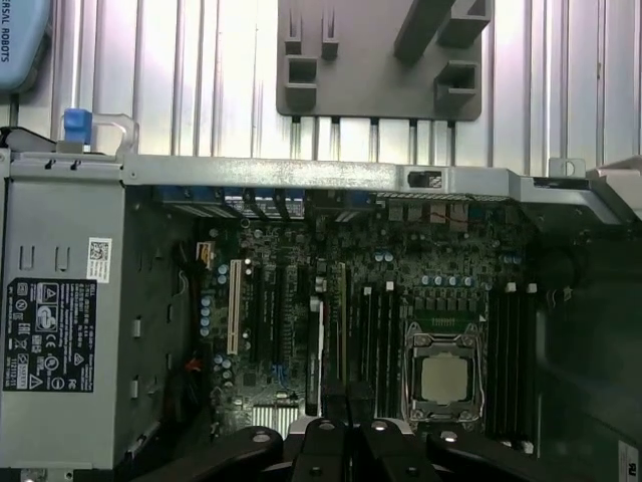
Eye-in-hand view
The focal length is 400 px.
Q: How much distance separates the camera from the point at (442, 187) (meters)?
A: I'd say 0.231 meters.
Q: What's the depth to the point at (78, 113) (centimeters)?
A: Roughly 23.0 centimeters.
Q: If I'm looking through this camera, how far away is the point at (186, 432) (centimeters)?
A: Around 28.7 centimeters.
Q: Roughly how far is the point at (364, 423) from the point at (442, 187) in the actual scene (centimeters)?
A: About 15.6 centimeters apart.
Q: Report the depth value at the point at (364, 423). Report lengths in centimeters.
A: I'd say 11.5 centimeters.
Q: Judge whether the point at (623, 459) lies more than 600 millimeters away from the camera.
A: No
